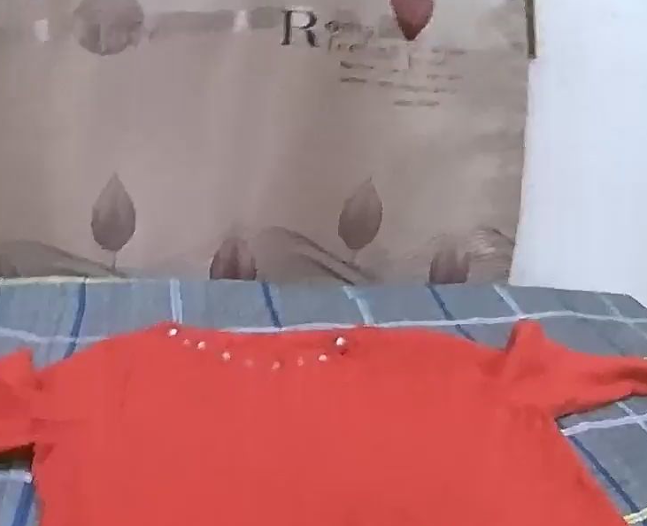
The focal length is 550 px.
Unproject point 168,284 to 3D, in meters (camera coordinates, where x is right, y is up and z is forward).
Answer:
(-0.178, -0.024, 0.614)

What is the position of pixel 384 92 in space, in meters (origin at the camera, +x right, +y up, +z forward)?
(0.076, 0.191, 0.595)

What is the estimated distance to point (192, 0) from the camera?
53.8 centimetres

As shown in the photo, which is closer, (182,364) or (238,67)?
(182,364)

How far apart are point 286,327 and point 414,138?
0.272m

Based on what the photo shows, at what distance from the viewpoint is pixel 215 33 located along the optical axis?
0.552m

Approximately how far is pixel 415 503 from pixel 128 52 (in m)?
0.514

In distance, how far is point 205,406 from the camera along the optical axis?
0.394 metres

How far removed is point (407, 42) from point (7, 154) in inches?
18.43

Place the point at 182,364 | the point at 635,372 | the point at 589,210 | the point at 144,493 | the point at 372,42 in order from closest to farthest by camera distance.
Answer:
the point at 144,493 → the point at 182,364 → the point at 635,372 → the point at 372,42 → the point at 589,210

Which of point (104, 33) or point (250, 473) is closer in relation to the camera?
point (250, 473)

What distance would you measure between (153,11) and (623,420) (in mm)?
620

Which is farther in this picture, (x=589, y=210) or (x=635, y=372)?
(x=589, y=210)

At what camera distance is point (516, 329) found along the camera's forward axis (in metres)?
0.520

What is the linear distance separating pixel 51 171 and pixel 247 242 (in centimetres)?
24.2

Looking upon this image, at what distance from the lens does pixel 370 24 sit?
561 mm

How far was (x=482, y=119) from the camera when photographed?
2.171 ft

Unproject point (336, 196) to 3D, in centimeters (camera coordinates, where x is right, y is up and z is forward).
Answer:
(1.7, 7.8, 63.5)

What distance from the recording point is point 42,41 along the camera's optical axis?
0.501 meters

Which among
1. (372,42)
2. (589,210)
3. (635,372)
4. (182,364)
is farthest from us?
(589,210)

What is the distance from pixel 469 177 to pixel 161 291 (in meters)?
0.408

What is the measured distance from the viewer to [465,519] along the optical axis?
30.3cm

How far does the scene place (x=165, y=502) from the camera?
0.288m
